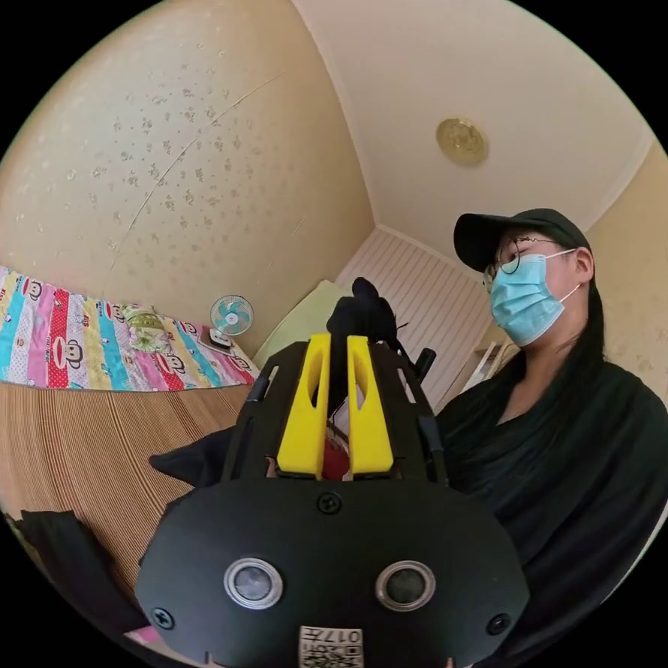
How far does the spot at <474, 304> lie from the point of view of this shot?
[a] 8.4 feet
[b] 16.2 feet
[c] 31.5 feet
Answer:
a
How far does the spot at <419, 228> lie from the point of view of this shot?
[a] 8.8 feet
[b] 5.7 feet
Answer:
a
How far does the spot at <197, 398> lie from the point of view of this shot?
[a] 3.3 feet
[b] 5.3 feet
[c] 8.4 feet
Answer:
a
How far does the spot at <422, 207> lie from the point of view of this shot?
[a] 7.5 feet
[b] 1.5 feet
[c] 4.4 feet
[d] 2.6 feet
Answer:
a
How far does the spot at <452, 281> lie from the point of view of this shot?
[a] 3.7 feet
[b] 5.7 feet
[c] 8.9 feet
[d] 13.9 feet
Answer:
c
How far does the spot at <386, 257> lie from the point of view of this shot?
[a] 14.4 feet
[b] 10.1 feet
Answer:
b
